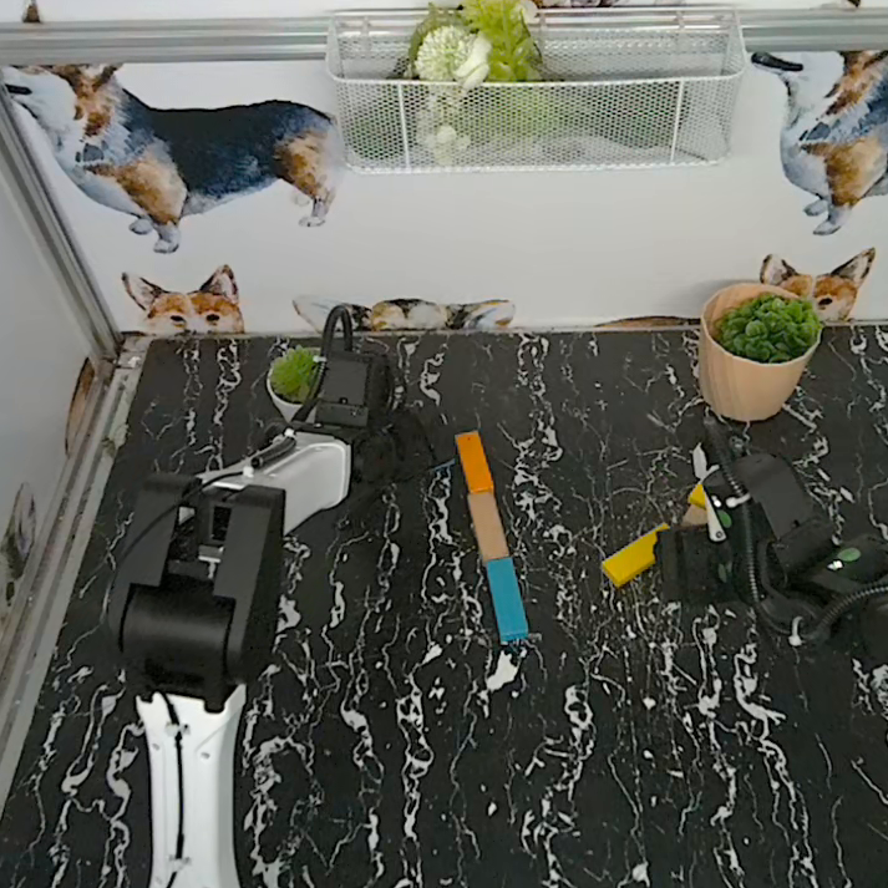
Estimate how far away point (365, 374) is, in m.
0.873
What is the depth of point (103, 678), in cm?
93.4
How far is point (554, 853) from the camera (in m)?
0.827
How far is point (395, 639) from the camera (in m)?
0.961
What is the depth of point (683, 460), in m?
1.112
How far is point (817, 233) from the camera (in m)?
1.178
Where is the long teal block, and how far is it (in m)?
(514, 625), 0.955 m
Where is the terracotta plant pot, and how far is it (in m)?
(757, 343), 1.076 m
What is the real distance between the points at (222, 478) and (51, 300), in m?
0.684
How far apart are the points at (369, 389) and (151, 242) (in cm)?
45.9
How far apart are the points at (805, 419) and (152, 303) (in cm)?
86.1
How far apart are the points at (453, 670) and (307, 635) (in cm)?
16.0
